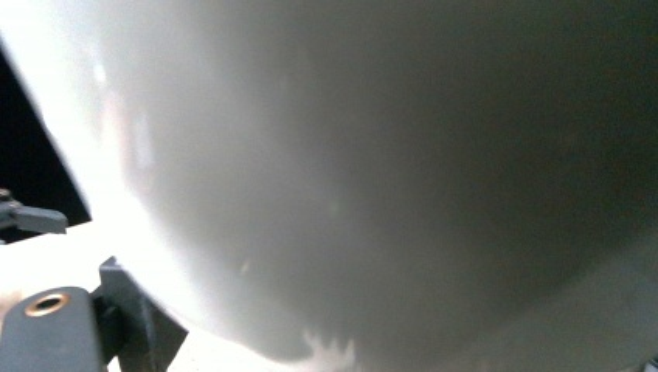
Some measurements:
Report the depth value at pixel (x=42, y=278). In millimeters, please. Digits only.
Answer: 360
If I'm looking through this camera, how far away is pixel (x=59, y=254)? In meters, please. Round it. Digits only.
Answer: 0.39
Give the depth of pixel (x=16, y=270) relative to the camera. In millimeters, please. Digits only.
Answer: 366
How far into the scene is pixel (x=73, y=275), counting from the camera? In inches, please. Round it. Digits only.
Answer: 14
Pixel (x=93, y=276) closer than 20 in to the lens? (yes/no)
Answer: yes
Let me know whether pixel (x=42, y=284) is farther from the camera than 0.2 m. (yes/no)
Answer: yes
